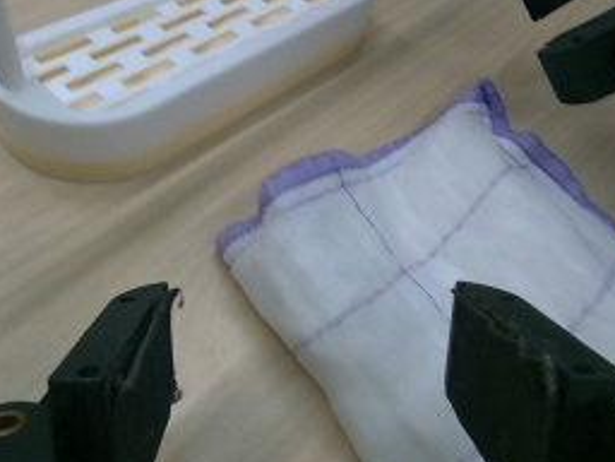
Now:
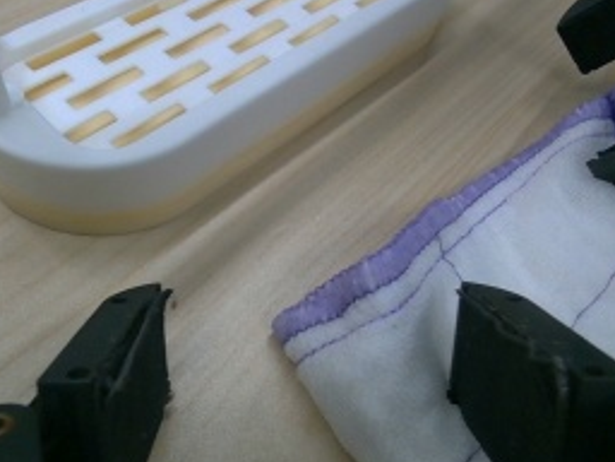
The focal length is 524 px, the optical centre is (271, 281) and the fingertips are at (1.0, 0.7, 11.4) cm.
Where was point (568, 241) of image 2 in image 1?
[440, 187]
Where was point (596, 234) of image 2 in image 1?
[461, 180]
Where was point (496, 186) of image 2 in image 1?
[392, 152]
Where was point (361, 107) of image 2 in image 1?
[295, 98]
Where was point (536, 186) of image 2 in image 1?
[423, 152]
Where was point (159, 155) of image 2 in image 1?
[134, 116]
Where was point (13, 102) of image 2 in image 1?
[26, 79]
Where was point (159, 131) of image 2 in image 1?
[134, 101]
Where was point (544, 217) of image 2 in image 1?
[425, 172]
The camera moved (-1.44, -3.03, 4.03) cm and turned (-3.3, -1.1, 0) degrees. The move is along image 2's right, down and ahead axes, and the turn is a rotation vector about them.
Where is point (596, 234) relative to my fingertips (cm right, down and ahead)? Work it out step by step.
Match in image 1: (461, 180)
Lens distortion: small
Without the rotation = (461, 180) rotated by (3.3, 1.1, 0) degrees = (475, 147)
Parallax in x = 475 - 596 = -121 px
Pixels from centre = 475 - 271 = 204 px
Depth = (focal length * move right - pixels from centre * move ahead) / parallax = (524 * (-1.44) - 204 * 4.03) / (-121) = (-754.56 - 822.12) / (-121) = -1576.68 / (-121) = 13.0 cm
Right of the camera = (x - centre x) * depth / focal length = (596 - 271) * 13.0 / 524 = 8.1 cm
Down from the camera = (y - centre y) * depth / focal length = (234 - 281) * 13.0 / 524 = -1.2 cm
From the fingertips = (right, down, depth) - fingertips = (8.1, -1.2, 13.0) - (1.0, 0.7, 11.4) = (7.1, -1.9, 1.6) cm
Would closing now pinch that exact spot? no
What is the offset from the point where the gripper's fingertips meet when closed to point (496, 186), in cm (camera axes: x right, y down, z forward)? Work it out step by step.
Match in image 1: (392, 152)
Lens distortion: small
Without the rotation = (392, 152) rotated by (3.3, 1.1, 0) degrees = (405, 119)
Parallax in x = 405 - 496 = -91 px
Pixels from centre = 405 - 271 = 134 px
Depth = (focal length * move right - pixels from centre * move ahead) / parallax = (524 * (-1.44) - 134 * 4.03) / (-91) = (-754.56 - 540.02) / (-91) = -1294.58 / (-91) = 14.2 cm
Right of the camera = (x - centre x) * depth / focal length = (496 - 271) * 14.2 / 524 = 6.1 cm
Down from the camera = (y - centre y) * depth / focal length = (186 - 281) * 14.2 / 524 = -2.6 cm
From the fingertips = (right, down, depth) - fingertips = (6.1, -2.6, 14.2) - (1.0, 0.7, 11.4) = (5.1, -3.3, 2.8) cm
Would closing now pinch that exact spot? no
